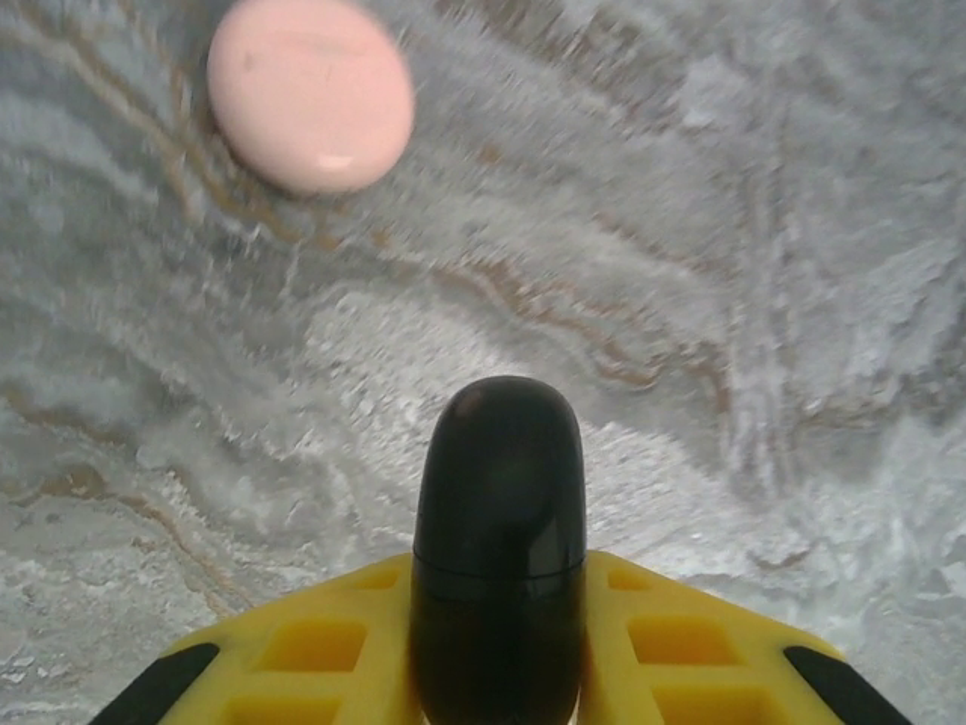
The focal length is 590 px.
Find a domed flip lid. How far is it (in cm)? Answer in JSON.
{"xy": [501, 514], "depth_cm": 6.5}
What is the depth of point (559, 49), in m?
0.206
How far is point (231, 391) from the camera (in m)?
0.142
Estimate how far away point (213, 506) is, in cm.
13.7
